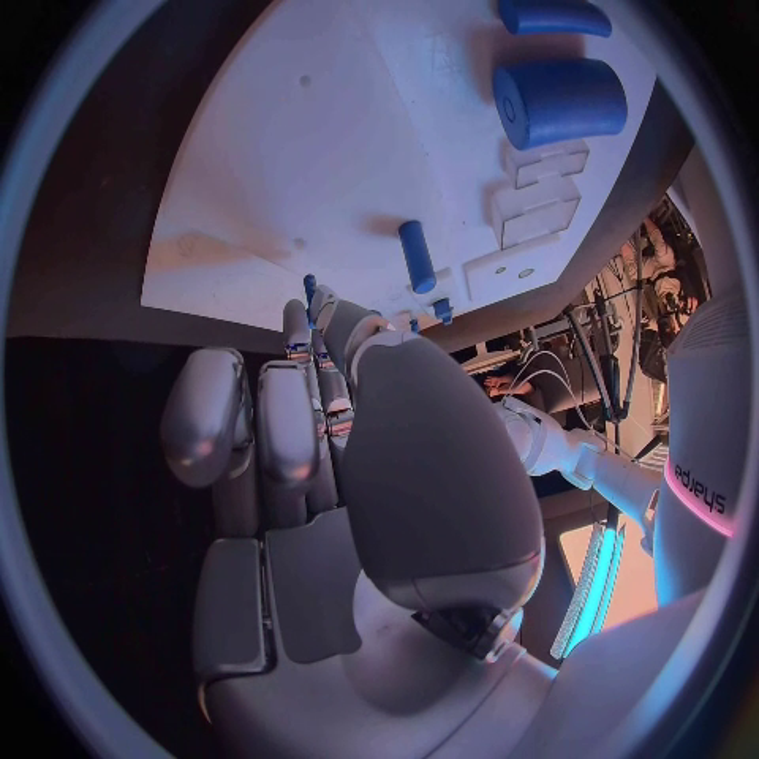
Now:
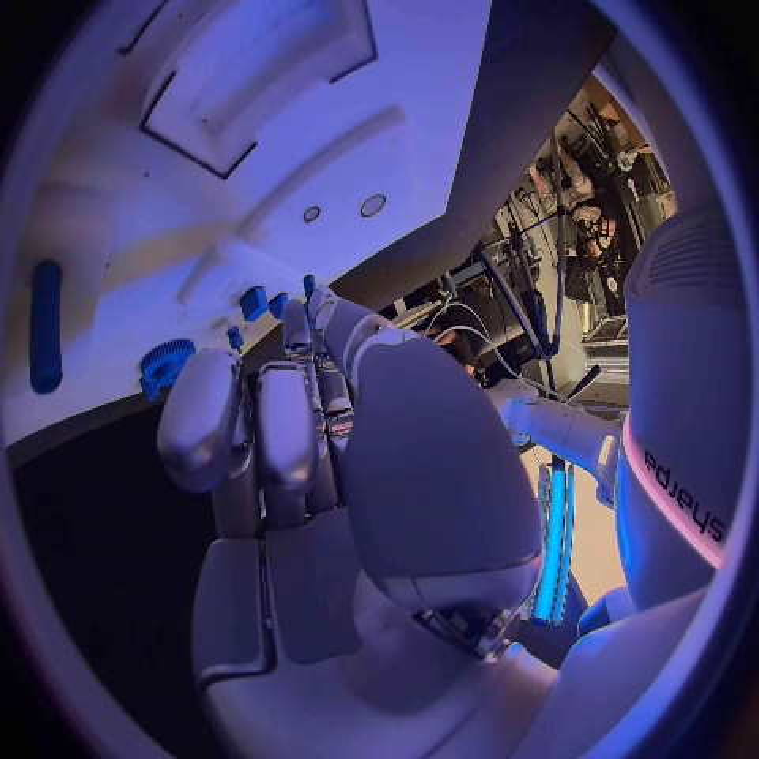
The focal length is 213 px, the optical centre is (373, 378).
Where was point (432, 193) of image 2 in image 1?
[553, 268]
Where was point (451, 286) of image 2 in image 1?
[533, 339]
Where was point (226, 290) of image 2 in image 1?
[434, 293]
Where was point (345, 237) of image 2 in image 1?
[502, 285]
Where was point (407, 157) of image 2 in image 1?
[550, 250]
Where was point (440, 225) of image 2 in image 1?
[548, 288]
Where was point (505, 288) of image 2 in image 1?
[587, 349]
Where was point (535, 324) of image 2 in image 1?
[608, 387]
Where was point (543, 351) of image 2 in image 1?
[613, 414]
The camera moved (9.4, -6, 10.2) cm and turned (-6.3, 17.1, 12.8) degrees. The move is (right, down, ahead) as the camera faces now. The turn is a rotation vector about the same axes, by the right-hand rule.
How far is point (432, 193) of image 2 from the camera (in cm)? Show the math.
Same point in image 1: (553, 268)
Lens distortion: too large to triangulate
Depth: about 17.6 cm
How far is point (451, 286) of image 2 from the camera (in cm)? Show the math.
Same point in image 1: (533, 339)
Lens distortion: too large to triangulate
Depth: about 124.2 cm
